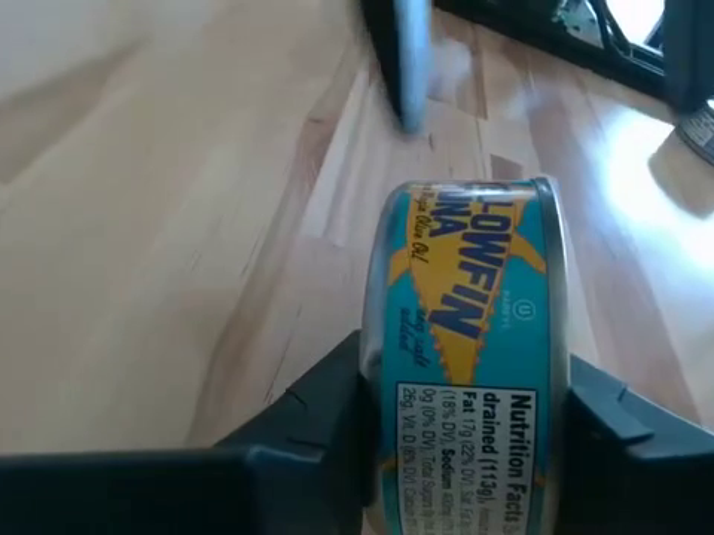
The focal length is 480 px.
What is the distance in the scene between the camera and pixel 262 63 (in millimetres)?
269

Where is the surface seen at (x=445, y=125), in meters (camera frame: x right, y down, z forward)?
(0.053, -0.084, 0.284)

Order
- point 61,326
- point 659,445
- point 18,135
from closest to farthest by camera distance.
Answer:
point 659,445 → point 61,326 → point 18,135

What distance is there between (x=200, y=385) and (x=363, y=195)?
11.2cm

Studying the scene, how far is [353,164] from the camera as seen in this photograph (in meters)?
0.232

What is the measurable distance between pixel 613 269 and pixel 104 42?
271 millimetres

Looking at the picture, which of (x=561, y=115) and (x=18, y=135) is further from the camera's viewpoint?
(x=561, y=115)

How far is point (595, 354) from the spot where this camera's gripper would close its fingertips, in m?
0.117

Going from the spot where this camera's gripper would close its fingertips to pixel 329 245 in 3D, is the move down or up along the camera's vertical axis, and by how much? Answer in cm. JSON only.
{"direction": "up", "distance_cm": 2.8}

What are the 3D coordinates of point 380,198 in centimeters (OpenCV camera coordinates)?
(1.1, -3.1, 22.1)

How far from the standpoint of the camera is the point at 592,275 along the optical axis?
227 mm

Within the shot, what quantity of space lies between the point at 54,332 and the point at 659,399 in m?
0.214

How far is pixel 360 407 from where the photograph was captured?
7.9 centimetres

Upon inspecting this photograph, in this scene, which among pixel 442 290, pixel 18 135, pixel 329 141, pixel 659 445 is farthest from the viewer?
pixel 329 141

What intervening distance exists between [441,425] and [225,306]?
0.103 m

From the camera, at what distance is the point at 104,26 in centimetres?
24.9

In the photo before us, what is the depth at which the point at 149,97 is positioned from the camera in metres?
0.222

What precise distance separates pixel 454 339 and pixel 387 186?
0.160m

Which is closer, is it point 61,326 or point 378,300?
point 378,300

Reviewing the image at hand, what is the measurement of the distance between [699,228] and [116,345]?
33.0 centimetres

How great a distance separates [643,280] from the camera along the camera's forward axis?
0.780 ft

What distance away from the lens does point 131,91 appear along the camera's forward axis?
0.725ft

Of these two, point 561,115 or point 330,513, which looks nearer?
point 330,513

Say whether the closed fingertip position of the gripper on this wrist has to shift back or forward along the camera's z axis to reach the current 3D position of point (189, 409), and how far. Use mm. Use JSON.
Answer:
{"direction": "forward", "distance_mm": 29}

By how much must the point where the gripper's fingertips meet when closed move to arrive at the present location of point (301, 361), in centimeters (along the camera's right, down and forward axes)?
(-3.8, 1.1, 4.8)

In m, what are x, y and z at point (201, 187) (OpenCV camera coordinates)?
(-0.060, -0.031, 0.194)

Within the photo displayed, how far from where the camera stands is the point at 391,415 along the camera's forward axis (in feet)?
0.254
